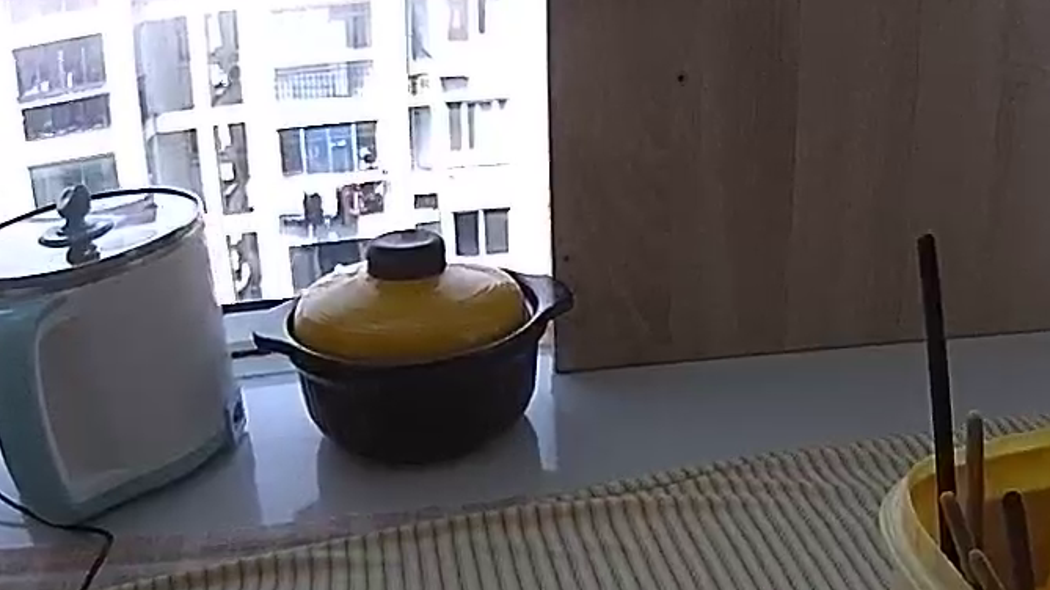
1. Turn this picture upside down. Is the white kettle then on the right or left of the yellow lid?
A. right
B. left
A
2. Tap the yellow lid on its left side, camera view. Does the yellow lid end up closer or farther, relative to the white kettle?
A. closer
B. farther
B
